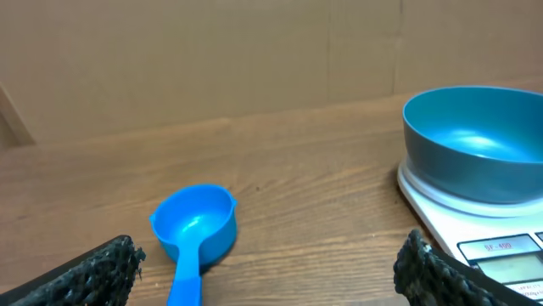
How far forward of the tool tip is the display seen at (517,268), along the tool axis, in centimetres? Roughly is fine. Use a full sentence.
The display seen at (517,268) lies ahead of the gripper tips, along the gripper axis, by 9 cm.

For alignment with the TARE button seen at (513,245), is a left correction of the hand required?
no

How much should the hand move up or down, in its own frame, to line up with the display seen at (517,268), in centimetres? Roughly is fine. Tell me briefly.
It's 11 cm down in the gripper's frame.

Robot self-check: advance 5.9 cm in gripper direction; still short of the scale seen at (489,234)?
yes

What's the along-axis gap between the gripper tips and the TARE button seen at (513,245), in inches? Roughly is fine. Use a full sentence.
Along the tool axis, the TARE button seen at (513,245) sits beyond the tool tip by 4 in.

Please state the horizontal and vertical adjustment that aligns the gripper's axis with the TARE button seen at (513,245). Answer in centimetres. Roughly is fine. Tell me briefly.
Move 22 cm to the right and 11 cm down.

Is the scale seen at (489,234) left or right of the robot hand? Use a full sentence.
To center on the scale seen at (489,234), the arm must translate right.

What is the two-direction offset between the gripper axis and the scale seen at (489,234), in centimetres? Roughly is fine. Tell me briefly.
You'd move 20 cm to the right and 11 cm down.

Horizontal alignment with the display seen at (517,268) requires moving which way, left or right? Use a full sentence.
To line up with the display seen at (517,268), the gripper must shift right.

